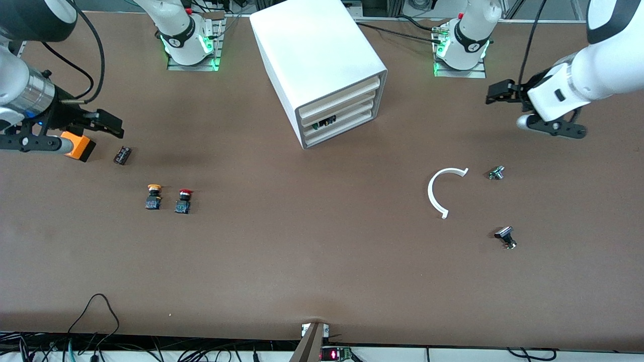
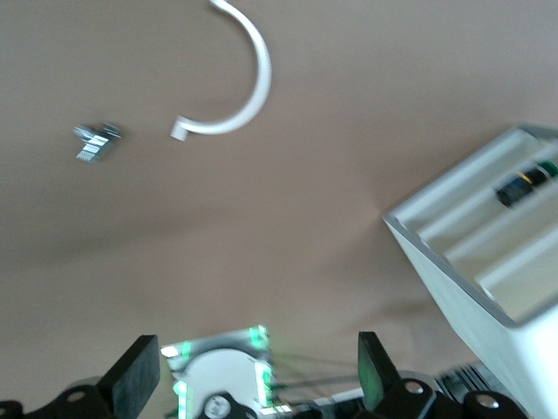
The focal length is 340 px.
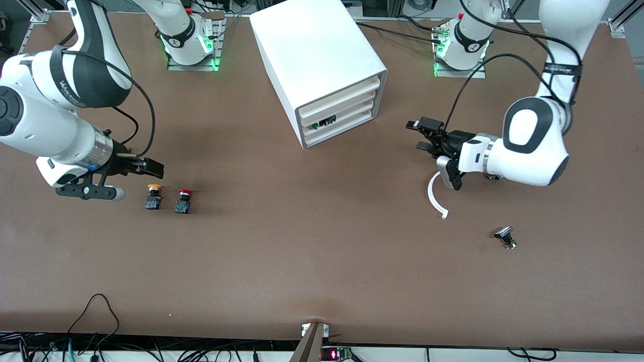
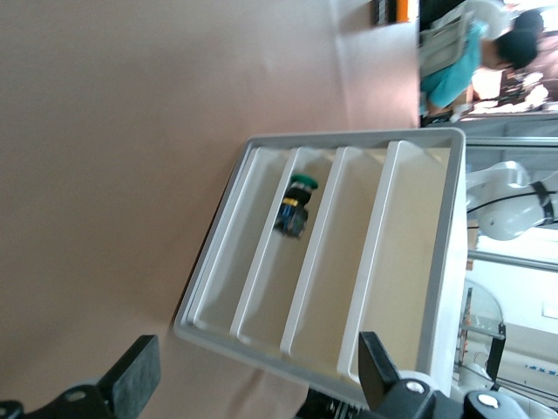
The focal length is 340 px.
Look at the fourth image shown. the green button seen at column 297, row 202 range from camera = 42.2 cm.
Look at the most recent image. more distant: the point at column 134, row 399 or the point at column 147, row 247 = The point at column 147, row 247.
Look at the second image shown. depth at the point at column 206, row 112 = 46.4 cm.
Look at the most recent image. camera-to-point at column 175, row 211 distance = 40.5 cm.
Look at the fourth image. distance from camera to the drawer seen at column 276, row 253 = 42.3 cm.
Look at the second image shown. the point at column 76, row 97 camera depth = 42.8 cm.
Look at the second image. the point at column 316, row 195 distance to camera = 54.9 cm.
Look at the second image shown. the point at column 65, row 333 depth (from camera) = 57.3 cm.
